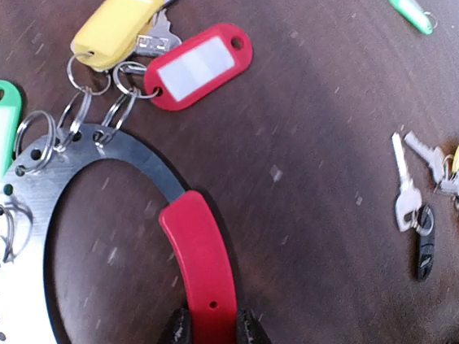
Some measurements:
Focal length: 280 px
Query: Copying the photo's arrangement of the yellow tag @ <108, 34> and the silver key @ <408, 203> onto a shelf, which side would the yellow tag @ <108, 34> occupy, left or right?
Result: left
Query: Hauling the yellow tag @ <108, 34> over to the silver key @ <408, 203>, which side of the yellow tag @ <108, 34> is the trailing side, right or left?
Result: left
